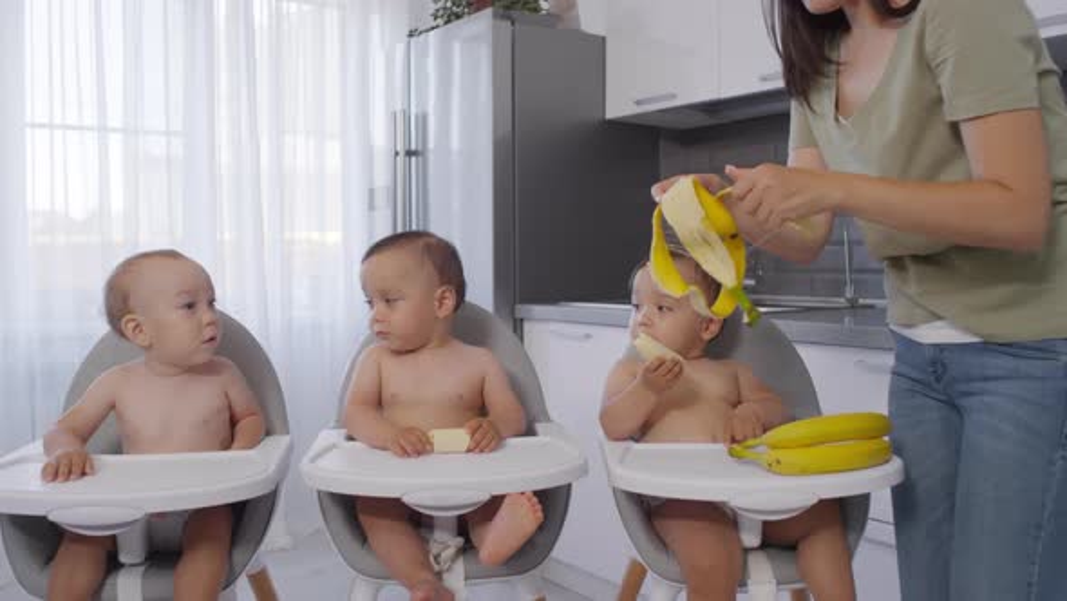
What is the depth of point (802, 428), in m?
1.245
